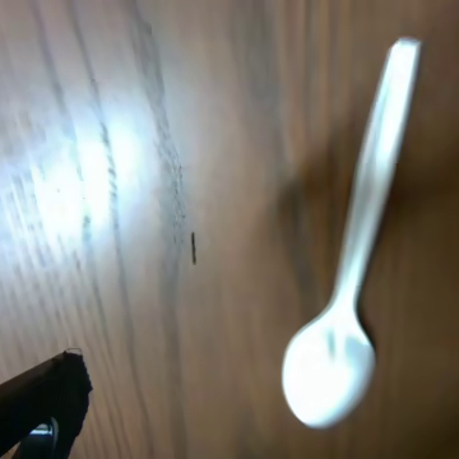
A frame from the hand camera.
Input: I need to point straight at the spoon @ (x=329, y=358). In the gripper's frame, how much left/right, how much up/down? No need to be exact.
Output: It's 2cm right and 6cm down in the gripper's frame.
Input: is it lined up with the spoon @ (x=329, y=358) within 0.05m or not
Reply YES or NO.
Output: NO
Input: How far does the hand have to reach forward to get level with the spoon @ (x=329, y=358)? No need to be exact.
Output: It's 7cm.
